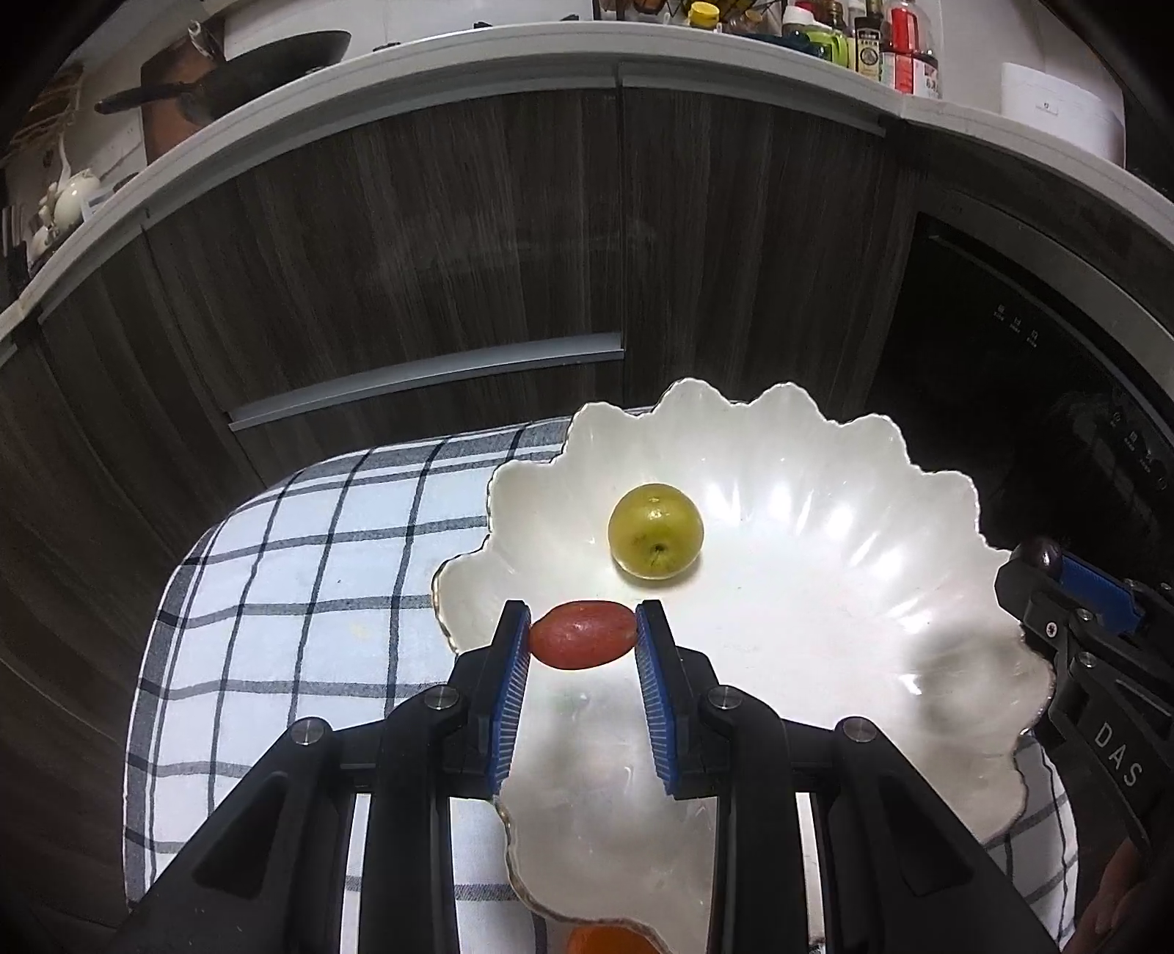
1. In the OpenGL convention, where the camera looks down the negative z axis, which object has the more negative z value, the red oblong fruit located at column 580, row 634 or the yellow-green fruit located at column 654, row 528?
the yellow-green fruit
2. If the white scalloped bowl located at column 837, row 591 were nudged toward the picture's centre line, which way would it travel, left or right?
left
